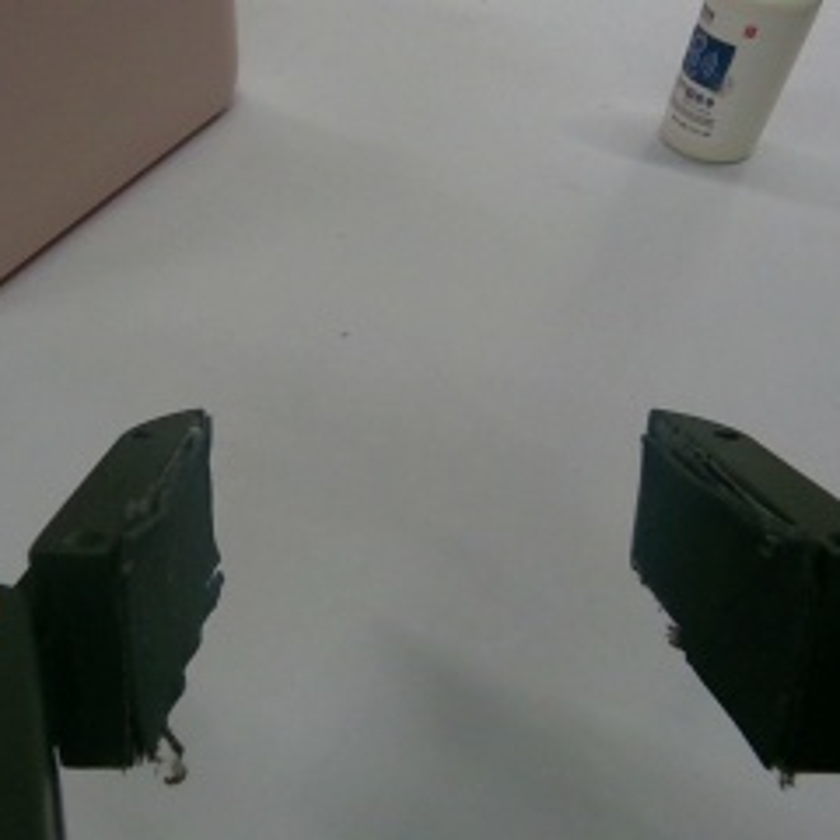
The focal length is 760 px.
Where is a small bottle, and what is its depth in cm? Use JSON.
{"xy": [743, 75], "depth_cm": 22.2}
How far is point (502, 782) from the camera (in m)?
0.128
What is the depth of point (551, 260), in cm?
21.4
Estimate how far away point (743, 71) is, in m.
0.221
